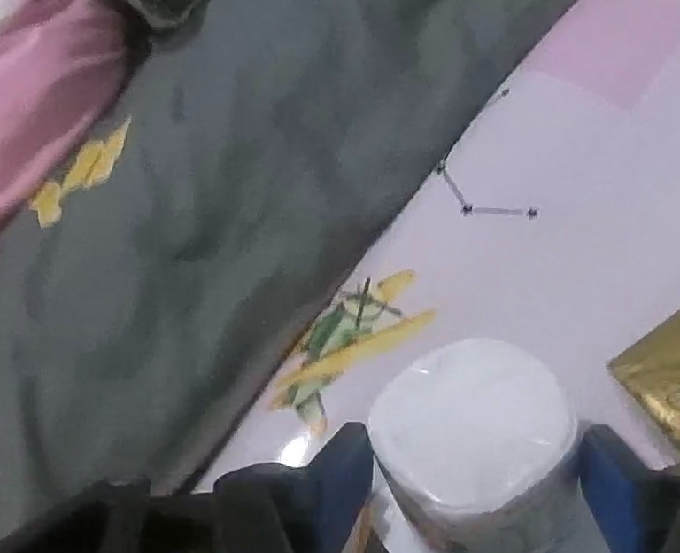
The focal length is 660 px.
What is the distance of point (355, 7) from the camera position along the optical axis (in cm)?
26.9

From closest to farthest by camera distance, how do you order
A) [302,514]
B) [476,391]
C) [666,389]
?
[302,514] → [476,391] → [666,389]

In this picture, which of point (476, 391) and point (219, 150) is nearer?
point (476, 391)

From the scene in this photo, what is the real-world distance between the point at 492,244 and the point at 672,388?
90mm

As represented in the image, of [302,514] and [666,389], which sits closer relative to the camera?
[302,514]

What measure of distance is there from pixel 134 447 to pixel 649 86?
25.1cm

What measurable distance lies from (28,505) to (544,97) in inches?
10.55

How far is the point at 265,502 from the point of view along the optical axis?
0.09 meters

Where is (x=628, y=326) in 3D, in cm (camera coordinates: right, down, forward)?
(9.3, 1.6, 20.1)

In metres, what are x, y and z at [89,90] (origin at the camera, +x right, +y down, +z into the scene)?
(-0.165, -0.117, 0.394)

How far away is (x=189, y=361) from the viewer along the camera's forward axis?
24.3 cm

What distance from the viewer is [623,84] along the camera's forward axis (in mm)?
251

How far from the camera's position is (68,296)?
9.95 inches

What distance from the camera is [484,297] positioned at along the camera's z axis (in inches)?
8.92

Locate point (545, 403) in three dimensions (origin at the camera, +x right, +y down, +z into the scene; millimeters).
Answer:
(40, 25, 123)

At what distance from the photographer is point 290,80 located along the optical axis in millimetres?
262

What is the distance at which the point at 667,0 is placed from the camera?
26.6 centimetres

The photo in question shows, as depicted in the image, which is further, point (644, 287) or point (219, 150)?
point (219, 150)

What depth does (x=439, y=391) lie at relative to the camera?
133 mm

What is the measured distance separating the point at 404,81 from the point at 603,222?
0.10m

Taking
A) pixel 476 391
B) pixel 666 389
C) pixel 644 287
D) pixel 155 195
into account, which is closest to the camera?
pixel 476 391

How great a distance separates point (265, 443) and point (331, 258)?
7.3 cm

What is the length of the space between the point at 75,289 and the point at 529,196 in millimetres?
182
